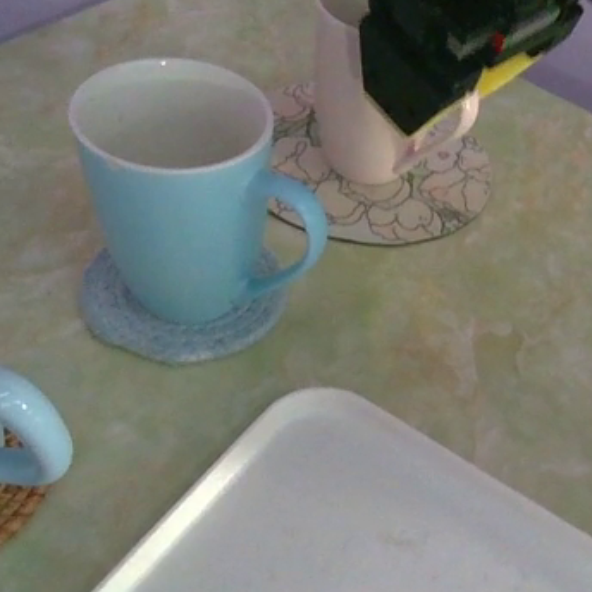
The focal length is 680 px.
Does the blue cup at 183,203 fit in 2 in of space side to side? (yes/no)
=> no
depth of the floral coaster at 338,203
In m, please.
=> 0.431 m
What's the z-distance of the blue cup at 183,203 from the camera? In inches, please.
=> 10.7 in
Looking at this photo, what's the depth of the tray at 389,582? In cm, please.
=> 28.9 cm
